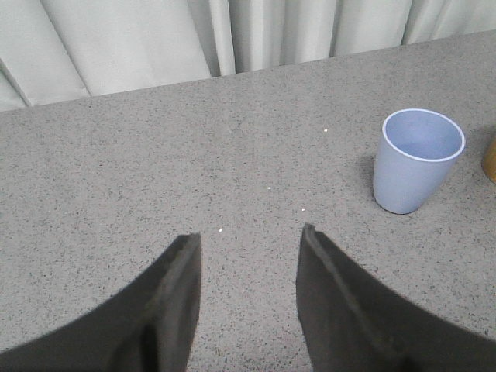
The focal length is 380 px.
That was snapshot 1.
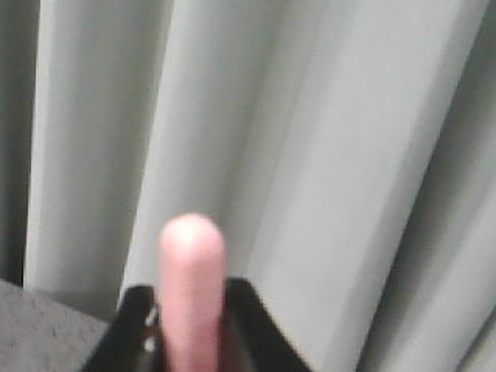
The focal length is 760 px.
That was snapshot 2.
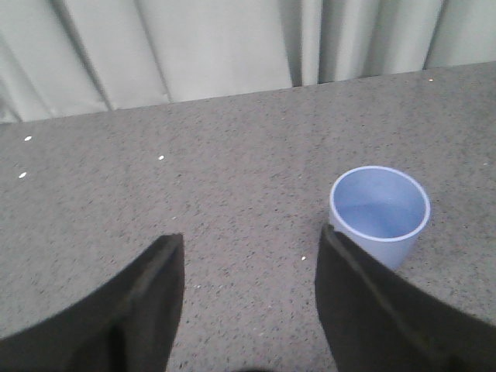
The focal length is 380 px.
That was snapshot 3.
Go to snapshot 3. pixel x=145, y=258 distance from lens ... 3.8 in.
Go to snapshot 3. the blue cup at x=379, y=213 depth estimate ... 15.0 in.
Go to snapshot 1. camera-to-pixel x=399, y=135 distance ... 16.8 in.
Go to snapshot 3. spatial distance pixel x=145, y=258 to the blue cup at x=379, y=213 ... 12.8 in.
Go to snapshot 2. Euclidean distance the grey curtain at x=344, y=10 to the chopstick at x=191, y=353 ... 14.9 in.
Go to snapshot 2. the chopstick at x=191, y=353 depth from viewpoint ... 3.7 in.
